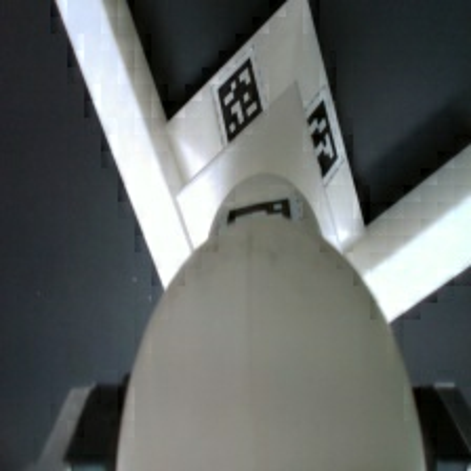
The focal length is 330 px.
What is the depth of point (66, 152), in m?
0.206
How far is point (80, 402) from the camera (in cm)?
8.8
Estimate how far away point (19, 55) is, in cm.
19.6
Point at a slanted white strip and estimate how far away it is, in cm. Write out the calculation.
Pixel: (104, 36)
Edges: (110, 143), (166, 123)
Apparent size = √((166 − 110)² + (143 − 123)²) = 59 px
Real size ≈ 3.1 cm
Distance from the camera = focal length × real size / apparent size = 330 × 3.1 / 59 = 17.3 cm
